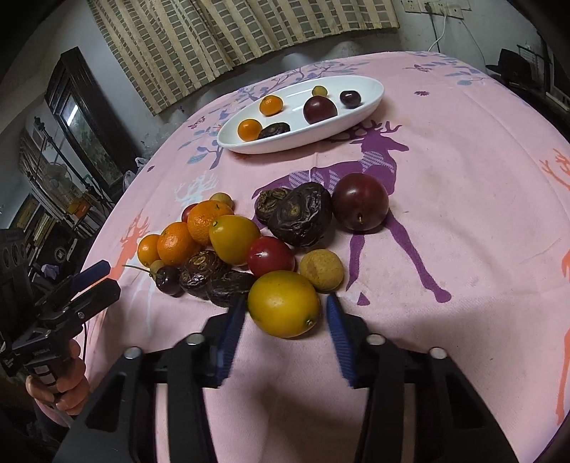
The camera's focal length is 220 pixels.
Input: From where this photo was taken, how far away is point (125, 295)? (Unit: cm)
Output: 21.4 centimeters.
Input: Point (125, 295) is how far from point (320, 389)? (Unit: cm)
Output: 24.8 centimeters.
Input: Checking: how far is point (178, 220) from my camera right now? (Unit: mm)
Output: 259 millimeters.
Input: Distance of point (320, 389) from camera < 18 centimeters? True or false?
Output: True.
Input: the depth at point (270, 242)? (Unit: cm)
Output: 14.0 centimeters.
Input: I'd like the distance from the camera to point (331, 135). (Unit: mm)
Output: 212 millimeters.
